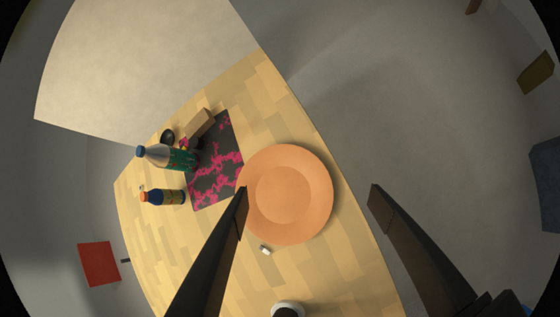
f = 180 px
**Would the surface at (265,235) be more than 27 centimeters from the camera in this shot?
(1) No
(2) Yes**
(2)

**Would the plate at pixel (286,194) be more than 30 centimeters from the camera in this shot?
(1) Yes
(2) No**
(1)

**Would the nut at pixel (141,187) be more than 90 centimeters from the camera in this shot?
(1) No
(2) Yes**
(1)

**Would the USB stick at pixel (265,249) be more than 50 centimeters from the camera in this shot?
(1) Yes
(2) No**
(2)

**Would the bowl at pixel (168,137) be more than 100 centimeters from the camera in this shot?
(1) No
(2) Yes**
(1)

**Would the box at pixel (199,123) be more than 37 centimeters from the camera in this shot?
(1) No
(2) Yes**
(2)

